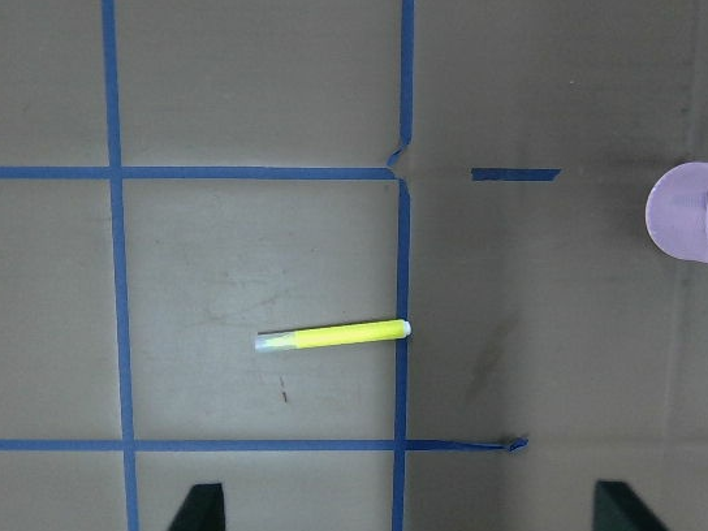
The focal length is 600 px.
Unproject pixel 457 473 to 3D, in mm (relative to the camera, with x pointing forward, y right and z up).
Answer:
(538, 93, -187)

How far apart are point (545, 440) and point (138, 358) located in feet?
1.200

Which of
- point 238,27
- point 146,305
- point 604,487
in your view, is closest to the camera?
point 604,487

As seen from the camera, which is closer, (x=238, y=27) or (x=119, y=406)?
(x=238, y=27)

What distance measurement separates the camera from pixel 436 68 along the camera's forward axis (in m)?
0.491

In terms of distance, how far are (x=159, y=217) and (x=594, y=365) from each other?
39.5 cm

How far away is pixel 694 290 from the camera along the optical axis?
51.5cm

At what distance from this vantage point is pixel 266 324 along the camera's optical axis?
0.520m

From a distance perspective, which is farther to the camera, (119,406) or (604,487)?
(119,406)

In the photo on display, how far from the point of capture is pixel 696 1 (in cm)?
48.2

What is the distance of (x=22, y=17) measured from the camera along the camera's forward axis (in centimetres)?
48.6

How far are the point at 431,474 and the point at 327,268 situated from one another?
0.683 ft

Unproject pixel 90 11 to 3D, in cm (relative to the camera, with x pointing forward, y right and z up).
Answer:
(48.5, -21.0, 20.3)

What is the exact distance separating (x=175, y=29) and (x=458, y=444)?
0.425 m

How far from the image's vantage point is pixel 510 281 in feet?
1.687

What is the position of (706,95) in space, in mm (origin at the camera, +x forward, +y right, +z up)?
(492, 292, 141)

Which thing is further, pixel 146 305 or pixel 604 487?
pixel 146 305

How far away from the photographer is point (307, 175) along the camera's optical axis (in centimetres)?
50.2

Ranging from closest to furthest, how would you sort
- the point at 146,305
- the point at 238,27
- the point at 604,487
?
the point at 604,487
the point at 238,27
the point at 146,305

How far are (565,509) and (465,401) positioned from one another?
5.52 inches

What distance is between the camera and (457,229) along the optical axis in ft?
1.668

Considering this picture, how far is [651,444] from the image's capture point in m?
0.534

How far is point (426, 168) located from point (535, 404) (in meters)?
0.229
